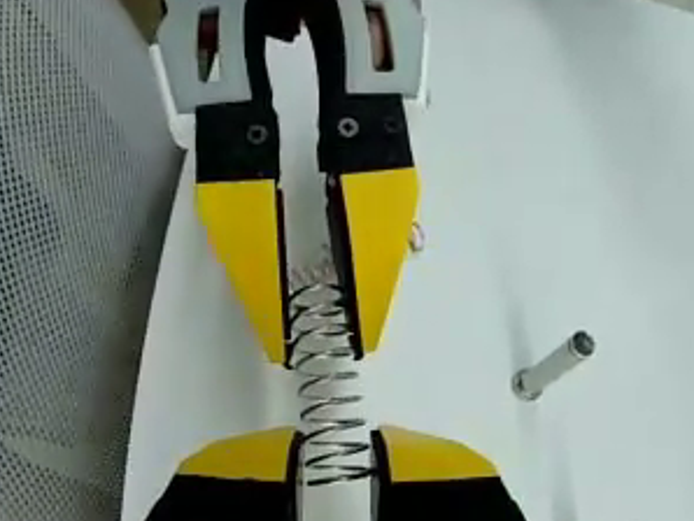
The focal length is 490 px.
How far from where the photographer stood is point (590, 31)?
41.6 centimetres

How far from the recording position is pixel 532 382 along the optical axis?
216 mm

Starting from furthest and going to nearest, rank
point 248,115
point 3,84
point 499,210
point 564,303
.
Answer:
point 499,210, point 564,303, point 3,84, point 248,115

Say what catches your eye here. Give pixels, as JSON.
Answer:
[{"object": "spring", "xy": [324, 377]}]

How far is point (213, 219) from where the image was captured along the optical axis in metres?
0.124

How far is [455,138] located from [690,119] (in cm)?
26.0

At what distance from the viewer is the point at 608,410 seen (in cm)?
22.4

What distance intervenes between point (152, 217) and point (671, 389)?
0.322 meters

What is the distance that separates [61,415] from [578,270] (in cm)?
29.1

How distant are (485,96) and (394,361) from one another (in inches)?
8.42

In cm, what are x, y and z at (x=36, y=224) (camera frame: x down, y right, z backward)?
(-1.5, -15.0, -20.4)

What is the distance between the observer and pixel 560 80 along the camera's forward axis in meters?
0.363

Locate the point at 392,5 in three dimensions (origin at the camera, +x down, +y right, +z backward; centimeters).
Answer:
(-7.5, 1.4, -13.2)

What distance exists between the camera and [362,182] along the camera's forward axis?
0.422 ft

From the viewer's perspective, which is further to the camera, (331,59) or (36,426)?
(36,426)

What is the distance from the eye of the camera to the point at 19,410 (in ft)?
0.611

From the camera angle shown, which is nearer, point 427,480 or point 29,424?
point 427,480

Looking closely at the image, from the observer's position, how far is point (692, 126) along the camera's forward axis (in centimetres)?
35.8
